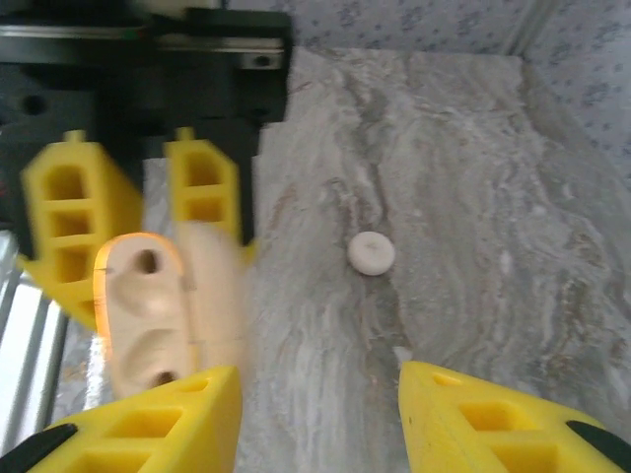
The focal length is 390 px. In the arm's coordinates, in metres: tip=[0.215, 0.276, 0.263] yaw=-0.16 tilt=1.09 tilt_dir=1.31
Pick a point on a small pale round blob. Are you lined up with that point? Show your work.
Small pale round blob: at (371, 250)
Where the gripper would land if it went straight down: below the picture
Error right in the picture ≈ 0.095 m
Error up in the picture ≈ 0.198 m
Picture right, in the arm's axes = (cos(yaw), sin(yaw)) = (cos(-0.16), sin(-0.16)) = (0.987, -0.159)
Picture up, in the arm's axes = (-sin(yaw), cos(yaw)) = (0.159, 0.987)
Move = error right × picture right + error up × picture up = 0.095 × (0.987, -0.159) + 0.198 × (0.159, 0.987) = (0.125, 0.180) m
New position = tip + move = (0.215, 0.276) + (0.125, 0.180) = (0.340, 0.456) m
Length of the move = √(0.125² + 0.180²) = 0.219 m
Lined up (within 0.02 m)? 0.219 ≥ 0.02, so no
